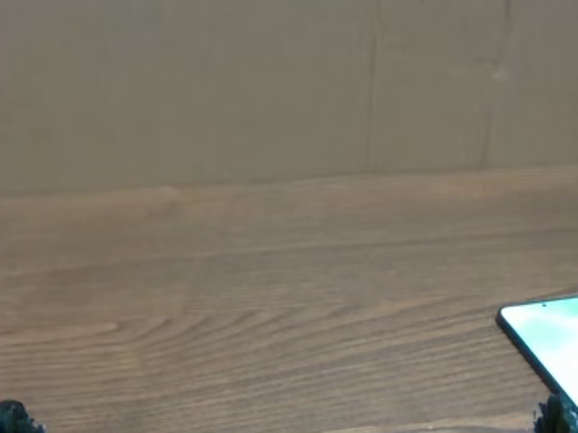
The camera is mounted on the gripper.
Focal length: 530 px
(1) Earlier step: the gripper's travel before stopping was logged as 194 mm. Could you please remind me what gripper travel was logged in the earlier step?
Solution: The logged gripper travel was 194 mm.
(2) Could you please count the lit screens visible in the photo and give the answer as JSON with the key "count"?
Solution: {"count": 1}
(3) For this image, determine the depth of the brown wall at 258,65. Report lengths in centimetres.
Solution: The photo places the brown wall at 258,65 at a depth of 57.2 cm.
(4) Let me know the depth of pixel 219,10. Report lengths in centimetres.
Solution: From where the picture was taken, pixel 219,10 is about 54.6 cm away.
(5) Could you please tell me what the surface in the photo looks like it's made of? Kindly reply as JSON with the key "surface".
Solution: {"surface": "brown wood grain"}
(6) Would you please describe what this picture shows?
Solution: A mostly empty brown wood-grain surface lies in front of a plain grey-brown backdrop, with a flat dark-edged device with a bright pale-green screen partly in view at the right and dark gripper tips at the bottom corners.
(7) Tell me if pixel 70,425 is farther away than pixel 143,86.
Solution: No
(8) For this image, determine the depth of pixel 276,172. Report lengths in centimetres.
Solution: Pixel 276,172 lies at roughly 62.5 cm from the camera.
